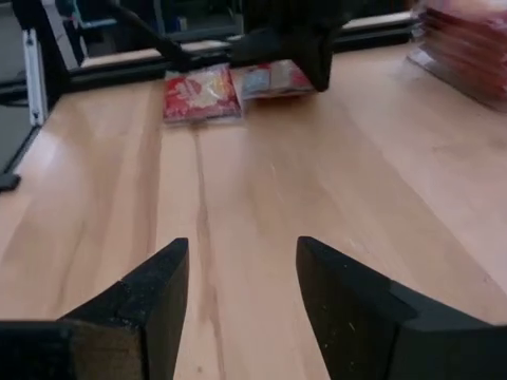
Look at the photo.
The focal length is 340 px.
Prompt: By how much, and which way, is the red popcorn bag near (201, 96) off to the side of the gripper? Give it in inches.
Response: Something like 0.9 in to the left.

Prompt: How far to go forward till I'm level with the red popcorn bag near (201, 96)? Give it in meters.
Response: 0.398 m from the fingertips.

